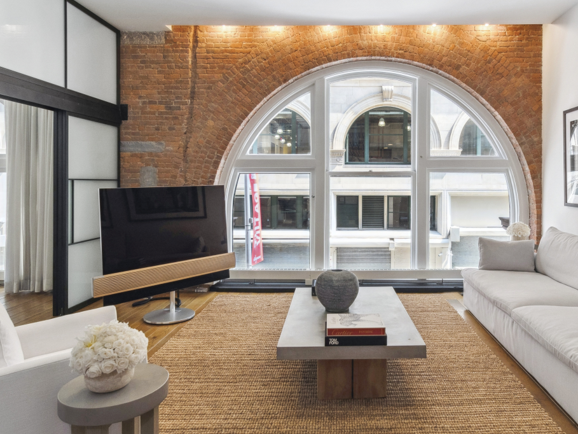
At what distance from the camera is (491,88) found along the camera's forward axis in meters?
4.47

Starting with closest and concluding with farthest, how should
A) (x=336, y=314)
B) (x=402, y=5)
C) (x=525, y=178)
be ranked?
(x=336, y=314) → (x=402, y=5) → (x=525, y=178)

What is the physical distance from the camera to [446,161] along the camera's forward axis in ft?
15.6

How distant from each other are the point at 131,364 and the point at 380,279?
3710mm

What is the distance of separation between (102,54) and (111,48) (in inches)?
9.0

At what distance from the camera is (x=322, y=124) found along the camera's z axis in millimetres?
4894

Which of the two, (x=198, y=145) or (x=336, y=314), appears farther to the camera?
(x=198, y=145)

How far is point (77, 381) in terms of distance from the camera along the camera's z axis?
5.44 feet

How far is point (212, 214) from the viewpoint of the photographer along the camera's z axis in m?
4.25

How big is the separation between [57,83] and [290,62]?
2.29m

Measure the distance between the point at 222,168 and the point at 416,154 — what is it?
90.7 inches

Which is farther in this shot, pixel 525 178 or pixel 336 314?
pixel 525 178

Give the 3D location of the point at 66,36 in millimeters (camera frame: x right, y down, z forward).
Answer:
(-1984, -1644, 3995)

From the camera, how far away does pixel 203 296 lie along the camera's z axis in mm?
4735

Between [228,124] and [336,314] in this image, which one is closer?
[336,314]

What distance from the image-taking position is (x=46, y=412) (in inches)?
67.4

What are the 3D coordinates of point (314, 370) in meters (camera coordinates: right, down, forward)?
(0.19, 1.01, 2.80)

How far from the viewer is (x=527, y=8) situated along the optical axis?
378cm

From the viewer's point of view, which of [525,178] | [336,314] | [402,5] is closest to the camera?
[336,314]

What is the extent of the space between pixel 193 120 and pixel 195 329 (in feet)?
7.91

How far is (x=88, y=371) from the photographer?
151cm

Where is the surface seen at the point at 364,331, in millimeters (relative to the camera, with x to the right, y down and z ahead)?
(431, 629, 2302)

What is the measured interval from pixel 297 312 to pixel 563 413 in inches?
66.3
